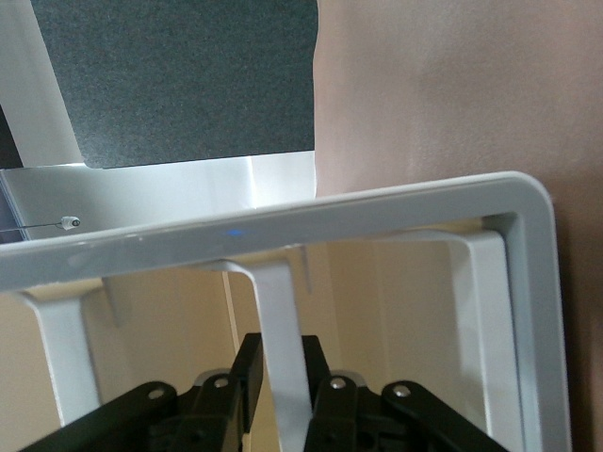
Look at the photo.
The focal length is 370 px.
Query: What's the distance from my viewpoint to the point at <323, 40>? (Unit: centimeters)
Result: 43 centimeters.
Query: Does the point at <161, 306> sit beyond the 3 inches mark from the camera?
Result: Yes.
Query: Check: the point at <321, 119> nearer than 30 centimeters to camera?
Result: No.
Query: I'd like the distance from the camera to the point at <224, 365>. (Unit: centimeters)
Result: 25 centimeters.
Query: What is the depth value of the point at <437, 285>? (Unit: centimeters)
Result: 19 centimeters.
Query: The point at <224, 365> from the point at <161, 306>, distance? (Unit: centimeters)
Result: 11 centimeters.
